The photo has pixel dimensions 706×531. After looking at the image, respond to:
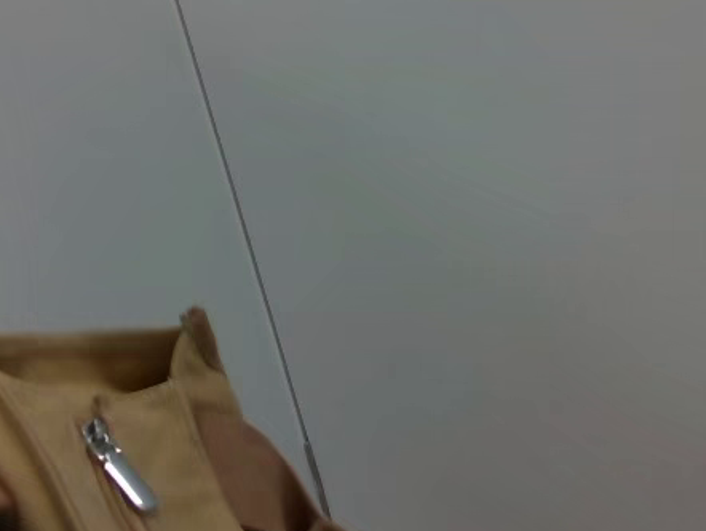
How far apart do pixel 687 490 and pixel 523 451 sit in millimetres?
82

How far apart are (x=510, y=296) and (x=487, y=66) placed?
0.383ft

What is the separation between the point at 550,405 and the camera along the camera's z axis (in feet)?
1.574

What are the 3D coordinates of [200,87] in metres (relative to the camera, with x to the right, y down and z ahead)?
(-0.097, -0.113, 0.610)

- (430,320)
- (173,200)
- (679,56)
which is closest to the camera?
(679,56)

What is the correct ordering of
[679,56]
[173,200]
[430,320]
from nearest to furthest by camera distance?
[679,56]
[430,320]
[173,200]

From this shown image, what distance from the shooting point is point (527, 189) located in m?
0.477

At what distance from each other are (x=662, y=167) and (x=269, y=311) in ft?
0.842

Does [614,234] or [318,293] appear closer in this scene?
[614,234]

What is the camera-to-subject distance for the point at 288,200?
573mm

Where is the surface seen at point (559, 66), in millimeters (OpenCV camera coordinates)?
(99, -95, 461)

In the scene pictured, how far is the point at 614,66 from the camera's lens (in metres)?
0.445

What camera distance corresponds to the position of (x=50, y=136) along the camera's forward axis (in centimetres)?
70.5

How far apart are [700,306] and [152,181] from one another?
0.365 m

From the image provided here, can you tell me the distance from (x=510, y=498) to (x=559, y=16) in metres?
0.241

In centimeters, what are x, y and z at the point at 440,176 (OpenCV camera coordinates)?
(4.6, -4.7, 50.8)

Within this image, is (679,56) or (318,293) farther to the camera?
(318,293)

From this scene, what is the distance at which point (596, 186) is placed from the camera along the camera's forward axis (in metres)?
0.455

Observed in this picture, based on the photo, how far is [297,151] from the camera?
0.566 m

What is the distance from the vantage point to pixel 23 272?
28.91 inches

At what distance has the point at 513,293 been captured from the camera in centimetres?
48.7

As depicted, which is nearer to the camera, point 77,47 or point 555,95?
point 555,95

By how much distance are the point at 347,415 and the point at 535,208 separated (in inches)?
6.66
